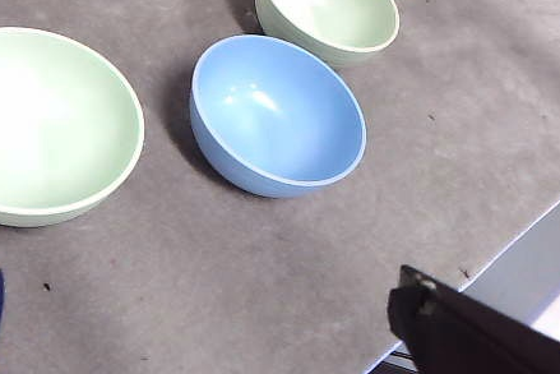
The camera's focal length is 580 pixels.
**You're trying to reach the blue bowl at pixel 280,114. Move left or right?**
right

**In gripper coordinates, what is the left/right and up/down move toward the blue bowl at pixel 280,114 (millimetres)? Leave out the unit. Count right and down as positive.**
(65, 52)

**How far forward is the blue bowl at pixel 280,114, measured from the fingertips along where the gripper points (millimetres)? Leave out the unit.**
350

